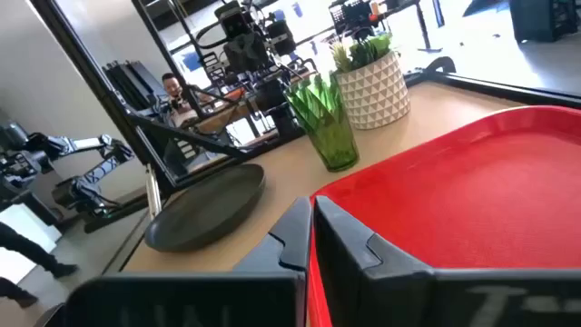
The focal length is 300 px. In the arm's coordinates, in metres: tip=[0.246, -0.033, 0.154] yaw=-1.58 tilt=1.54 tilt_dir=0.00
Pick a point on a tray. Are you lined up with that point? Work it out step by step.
Tray: pixel (467, 200)
Going straight down, the gripper lands: below the picture
Error right in the picture: about 0.125 m
Error up in the picture: about 0.184 m
Picture right, in the arm's axes = (cos(yaw), sin(yaw)) = (cos(-1.58), sin(-1.58)) = (-0.009, -1.000)
Picture up, in the arm's axes = (-sin(yaw), cos(yaw)) = (1.000, -0.009)
Move = error right * picture right + error up * picture up = 0.125 * (-0.009, -1.000) + 0.184 * (1.000, -0.009) = (0.183, -0.127) m
Target = tip + move = (0.246, -0.033) + (0.183, -0.127) = (0.429, -0.160) m
Length of the move = sqrt(0.183^2 + (-0.127)^2) = 0.223 m
Lined up (within 0.02 m)? 0.223 >= 0.02, so no
